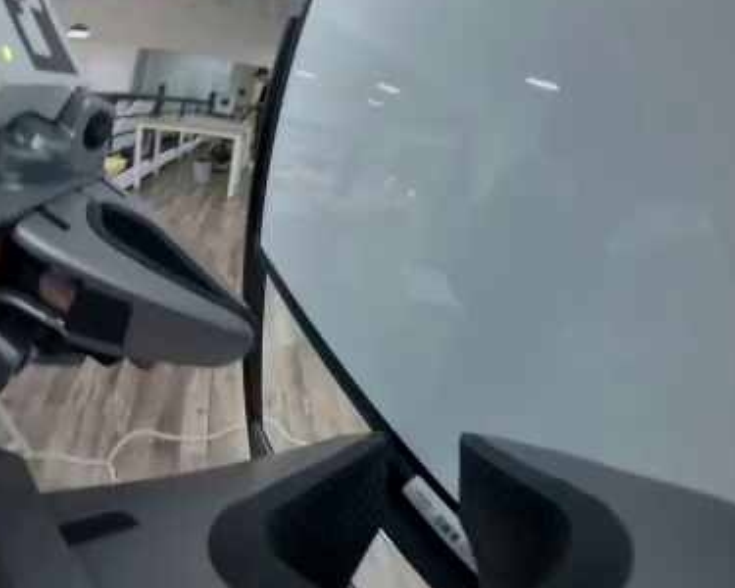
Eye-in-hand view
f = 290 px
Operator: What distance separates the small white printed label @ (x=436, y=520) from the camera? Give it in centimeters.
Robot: Around 16.5 centimeters.
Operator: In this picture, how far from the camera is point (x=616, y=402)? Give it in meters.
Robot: Around 0.090 meters.
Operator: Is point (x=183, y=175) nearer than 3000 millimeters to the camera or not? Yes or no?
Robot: No.
